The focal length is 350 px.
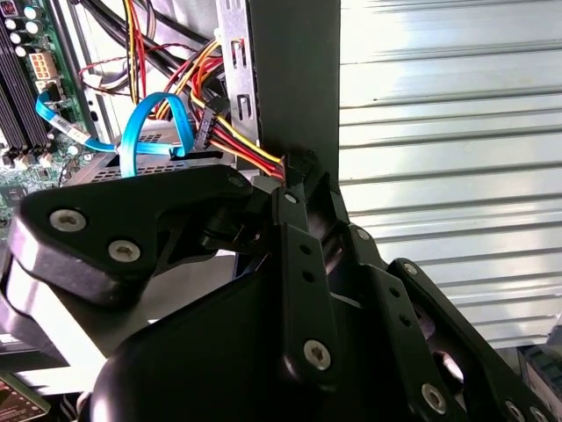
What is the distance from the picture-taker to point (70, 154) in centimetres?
30.7

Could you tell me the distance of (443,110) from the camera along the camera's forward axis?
0.332 m

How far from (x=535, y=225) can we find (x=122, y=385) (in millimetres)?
482

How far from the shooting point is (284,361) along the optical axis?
0.062 metres

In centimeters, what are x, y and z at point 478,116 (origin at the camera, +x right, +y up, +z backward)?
(19.4, 9.1, -33.7)

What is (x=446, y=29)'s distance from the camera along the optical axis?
29.6 cm

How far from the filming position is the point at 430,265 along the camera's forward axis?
1.400ft

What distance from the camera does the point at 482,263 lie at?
16.95 inches

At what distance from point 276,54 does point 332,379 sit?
0.399ft

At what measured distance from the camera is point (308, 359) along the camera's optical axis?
0.207 feet

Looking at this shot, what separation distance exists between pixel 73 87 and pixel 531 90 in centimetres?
41.2

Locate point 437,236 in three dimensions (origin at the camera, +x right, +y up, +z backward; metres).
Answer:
(0.186, -0.033, -0.407)

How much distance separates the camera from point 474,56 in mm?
309

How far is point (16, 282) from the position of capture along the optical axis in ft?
0.224

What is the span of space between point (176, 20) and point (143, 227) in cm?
25.8

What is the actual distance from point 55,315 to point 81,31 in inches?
11.25

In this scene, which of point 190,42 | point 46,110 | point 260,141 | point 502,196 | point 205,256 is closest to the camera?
point 205,256

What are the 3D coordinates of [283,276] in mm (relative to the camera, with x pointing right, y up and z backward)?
(1, -16, -81)

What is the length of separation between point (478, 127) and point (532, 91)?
5.6 centimetres

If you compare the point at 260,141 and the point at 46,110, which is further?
the point at 46,110

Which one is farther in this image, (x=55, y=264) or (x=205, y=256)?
(x=205, y=256)

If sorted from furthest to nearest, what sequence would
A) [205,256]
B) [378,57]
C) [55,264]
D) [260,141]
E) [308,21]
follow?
[378,57]
[260,141]
[308,21]
[205,256]
[55,264]
